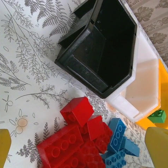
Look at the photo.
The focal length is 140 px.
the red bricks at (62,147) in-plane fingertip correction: 2 centimetres to the left, 9 centimetres down
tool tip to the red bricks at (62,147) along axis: 6 centimetres
